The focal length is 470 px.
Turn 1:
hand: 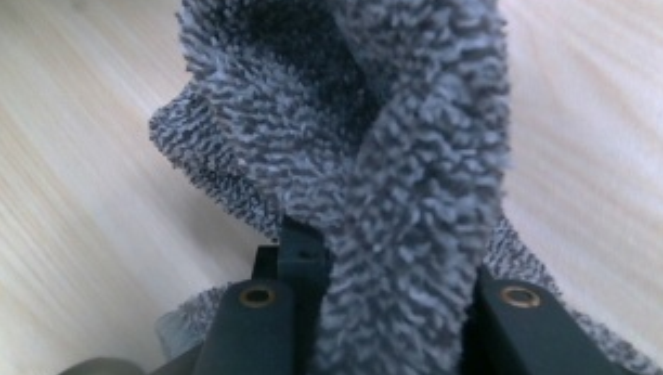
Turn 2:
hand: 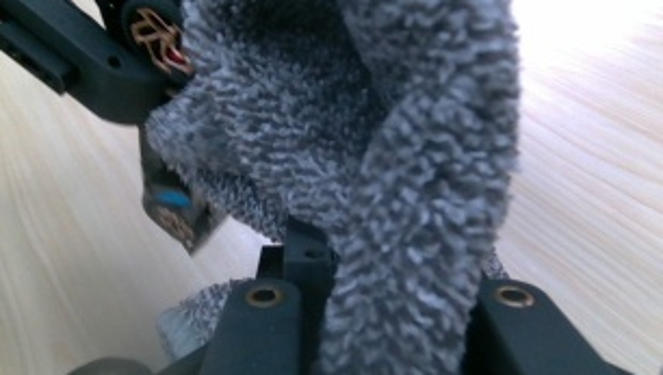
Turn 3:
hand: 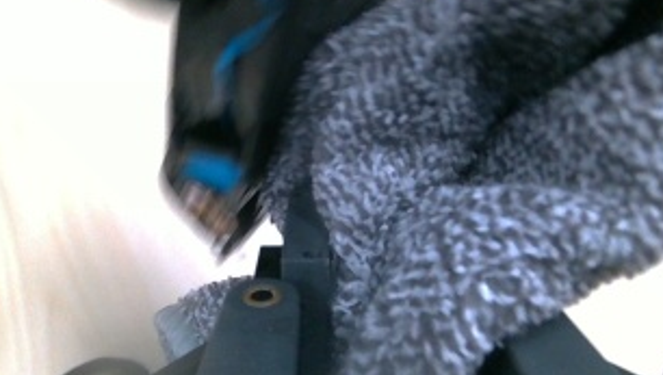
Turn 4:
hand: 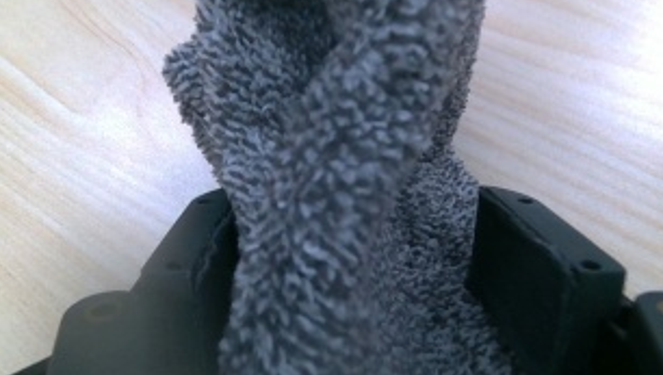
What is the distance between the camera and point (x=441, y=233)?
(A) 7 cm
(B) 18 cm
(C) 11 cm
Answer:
(C)
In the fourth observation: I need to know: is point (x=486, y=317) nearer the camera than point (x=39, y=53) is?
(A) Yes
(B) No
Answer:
(A)
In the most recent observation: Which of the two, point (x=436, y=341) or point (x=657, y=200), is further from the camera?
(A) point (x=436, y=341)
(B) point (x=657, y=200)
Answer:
(B)
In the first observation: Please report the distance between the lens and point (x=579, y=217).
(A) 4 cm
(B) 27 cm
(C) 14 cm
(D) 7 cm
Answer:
(C)
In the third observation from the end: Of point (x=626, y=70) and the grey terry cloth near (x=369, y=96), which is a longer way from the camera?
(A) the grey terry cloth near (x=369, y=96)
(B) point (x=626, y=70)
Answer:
(B)
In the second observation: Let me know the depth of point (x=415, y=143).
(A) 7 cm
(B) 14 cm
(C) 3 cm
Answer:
(A)
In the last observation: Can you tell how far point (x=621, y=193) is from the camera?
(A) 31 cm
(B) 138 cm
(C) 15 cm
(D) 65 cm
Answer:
(C)
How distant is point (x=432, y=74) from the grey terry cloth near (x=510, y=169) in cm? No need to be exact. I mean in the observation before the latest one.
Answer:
2 cm
